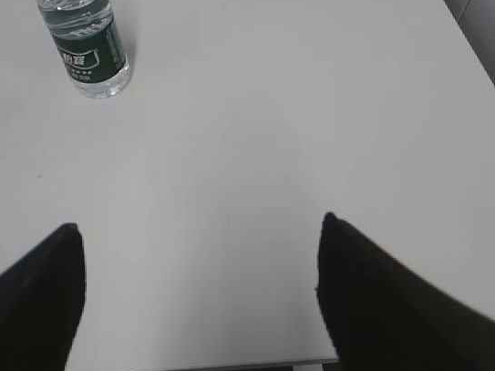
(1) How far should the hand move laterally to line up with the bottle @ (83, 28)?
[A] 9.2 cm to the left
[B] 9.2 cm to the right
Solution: A
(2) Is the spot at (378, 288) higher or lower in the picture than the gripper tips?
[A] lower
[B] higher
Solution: A
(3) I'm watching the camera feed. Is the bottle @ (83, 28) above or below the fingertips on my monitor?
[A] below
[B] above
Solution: B
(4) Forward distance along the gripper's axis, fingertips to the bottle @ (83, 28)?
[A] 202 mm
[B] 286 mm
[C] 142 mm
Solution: B
